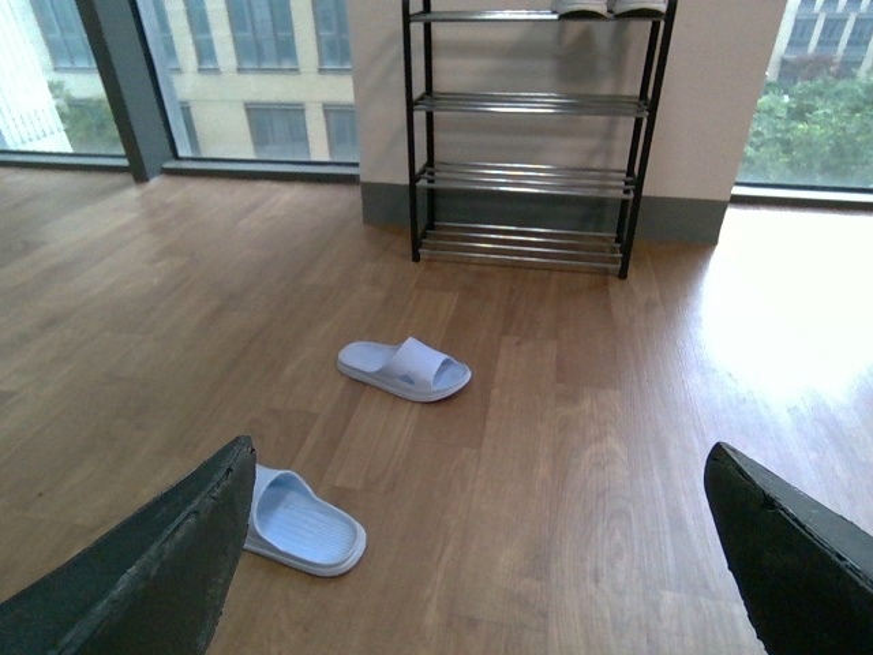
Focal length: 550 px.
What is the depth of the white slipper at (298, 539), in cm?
67.3
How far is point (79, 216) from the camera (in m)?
1.625
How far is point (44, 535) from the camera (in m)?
0.697
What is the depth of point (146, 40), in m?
1.778
